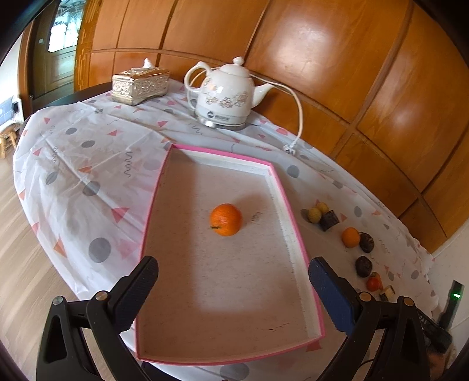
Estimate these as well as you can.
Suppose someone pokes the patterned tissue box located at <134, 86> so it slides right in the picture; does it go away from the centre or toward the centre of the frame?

toward the centre

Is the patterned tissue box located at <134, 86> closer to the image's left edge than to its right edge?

yes

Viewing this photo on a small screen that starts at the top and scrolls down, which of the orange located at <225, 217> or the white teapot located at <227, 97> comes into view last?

the orange

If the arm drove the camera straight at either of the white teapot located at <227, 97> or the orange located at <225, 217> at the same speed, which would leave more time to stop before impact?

the white teapot

